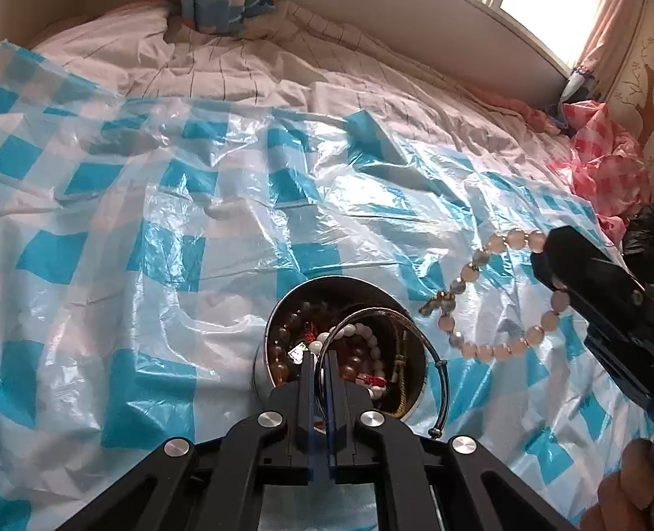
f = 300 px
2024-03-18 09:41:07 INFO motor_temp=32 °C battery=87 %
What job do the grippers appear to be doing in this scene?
They seem to be sorting beaded bracelets into or out of a round container.

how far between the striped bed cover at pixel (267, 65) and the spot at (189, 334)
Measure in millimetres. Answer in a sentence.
The distance of the striped bed cover at pixel (267, 65) from the spot at (189, 334) is about 618 mm.

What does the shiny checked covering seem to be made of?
Thin plastic

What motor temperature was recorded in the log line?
The recorded motor temperature was 32 °C.

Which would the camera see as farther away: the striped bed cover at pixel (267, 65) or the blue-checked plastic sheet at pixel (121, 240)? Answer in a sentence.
Measured from the camera, the farther of the striped bed cover at pixel (267, 65) and the blue-checked plastic sheet at pixel (121, 240) is the striped bed cover.

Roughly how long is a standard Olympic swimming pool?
A standard Olympic swimming pool is 50 metres long.

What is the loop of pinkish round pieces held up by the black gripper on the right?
It is a beaded bracelet.

